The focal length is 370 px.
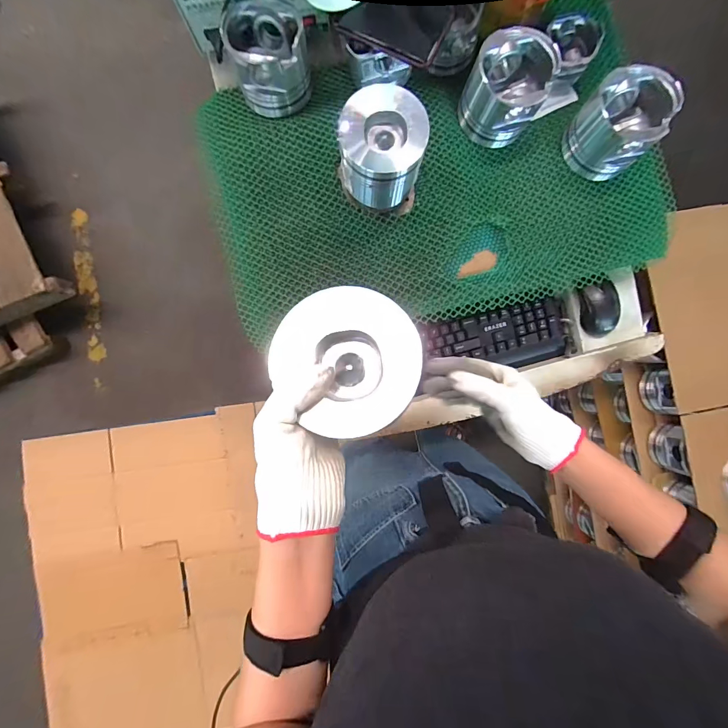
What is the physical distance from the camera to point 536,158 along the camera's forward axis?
585 millimetres

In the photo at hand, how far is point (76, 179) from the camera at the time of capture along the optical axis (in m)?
1.364

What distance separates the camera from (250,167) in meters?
0.571

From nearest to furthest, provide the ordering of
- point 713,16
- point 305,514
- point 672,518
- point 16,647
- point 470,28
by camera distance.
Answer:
point 305,514 < point 672,518 < point 470,28 < point 713,16 < point 16,647

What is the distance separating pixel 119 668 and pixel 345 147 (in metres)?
1.583

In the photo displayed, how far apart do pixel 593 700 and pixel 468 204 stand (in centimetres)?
57.0

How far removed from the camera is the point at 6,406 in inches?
51.14

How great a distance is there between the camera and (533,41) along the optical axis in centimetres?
50.0

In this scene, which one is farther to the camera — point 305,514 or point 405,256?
point 405,256

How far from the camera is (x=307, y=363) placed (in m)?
0.266

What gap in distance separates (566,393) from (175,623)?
1.390 metres

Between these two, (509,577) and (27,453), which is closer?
(509,577)

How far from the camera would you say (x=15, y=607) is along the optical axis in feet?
4.879

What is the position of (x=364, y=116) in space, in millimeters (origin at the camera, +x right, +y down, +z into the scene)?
(1, -296, 444)

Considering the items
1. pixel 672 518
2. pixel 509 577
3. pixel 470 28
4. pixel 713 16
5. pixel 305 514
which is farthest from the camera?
pixel 713 16

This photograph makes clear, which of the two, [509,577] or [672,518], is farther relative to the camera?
[672,518]

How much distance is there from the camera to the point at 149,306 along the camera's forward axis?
1596 millimetres

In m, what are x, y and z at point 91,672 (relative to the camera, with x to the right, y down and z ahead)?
(-0.846, 0.956, 1.152)

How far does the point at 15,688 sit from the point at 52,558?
94.6cm

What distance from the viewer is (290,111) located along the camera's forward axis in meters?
0.602

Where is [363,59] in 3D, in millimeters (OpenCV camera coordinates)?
(-1, -442, 539)

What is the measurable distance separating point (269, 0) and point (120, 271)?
4.239ft

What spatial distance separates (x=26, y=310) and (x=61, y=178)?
0.514 meters
